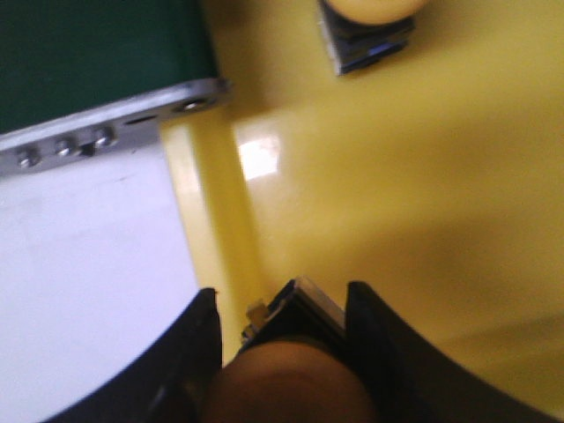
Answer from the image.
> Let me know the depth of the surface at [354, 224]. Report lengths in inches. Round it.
8 inches or so.
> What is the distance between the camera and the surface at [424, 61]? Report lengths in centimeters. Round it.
Approximately 20 centimeters.
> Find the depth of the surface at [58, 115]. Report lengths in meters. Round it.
0.15 meters or so.
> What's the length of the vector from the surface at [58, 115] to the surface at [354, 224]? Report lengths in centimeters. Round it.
My estimate is 13 centimeters.
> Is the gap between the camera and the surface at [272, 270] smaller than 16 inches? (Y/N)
Y.
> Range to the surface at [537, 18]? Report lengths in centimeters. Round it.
Looks like 20 centimeters.
